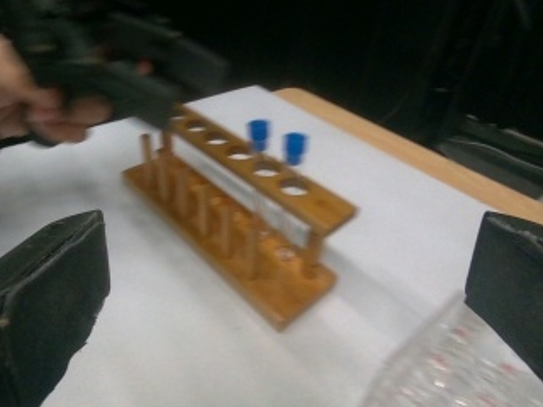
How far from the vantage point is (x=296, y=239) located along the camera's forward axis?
0.351m

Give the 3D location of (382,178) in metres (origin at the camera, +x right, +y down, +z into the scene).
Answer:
(0.132, -0.029, 0.449)

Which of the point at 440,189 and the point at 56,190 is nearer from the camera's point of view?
the point at 56,190

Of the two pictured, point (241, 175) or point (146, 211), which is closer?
point (241, 175)

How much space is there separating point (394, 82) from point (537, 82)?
0.857m

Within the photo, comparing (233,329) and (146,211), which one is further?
(146,211)

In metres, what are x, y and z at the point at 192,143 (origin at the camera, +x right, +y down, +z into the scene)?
(-0.069, -0.053, 0.320)

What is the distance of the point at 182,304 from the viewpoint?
28.3 cm

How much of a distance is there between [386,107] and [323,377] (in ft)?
4.879

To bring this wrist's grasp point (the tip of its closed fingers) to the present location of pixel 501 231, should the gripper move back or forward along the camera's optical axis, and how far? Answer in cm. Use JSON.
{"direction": "back", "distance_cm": 3.4}

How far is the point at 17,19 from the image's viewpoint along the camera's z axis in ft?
0.611

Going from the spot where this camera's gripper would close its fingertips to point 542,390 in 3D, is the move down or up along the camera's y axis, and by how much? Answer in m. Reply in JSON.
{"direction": "down", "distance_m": 0.085}

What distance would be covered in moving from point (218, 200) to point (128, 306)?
0.133 meters

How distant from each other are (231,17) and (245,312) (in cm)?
131.8

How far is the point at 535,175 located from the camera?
1.711 m

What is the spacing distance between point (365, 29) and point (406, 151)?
111.7 centimetres

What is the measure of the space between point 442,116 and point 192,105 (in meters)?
1.368

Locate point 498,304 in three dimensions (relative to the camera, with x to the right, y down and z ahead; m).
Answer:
(0.048, 0.022, 0.081)

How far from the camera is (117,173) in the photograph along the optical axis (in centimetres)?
40.9

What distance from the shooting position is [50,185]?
38.1 centimetres

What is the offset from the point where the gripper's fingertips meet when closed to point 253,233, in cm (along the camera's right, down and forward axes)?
(-1.5, 1.5, 14.7)

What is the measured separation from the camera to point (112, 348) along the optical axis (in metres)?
0.248

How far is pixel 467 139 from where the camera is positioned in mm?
1927

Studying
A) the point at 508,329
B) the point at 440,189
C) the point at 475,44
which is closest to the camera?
the point at 508,329

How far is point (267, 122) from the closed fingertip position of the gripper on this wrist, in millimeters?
168

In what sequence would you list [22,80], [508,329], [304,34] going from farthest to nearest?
[304,34] → [22,80] → [508,329]

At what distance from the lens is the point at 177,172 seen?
1.000ft
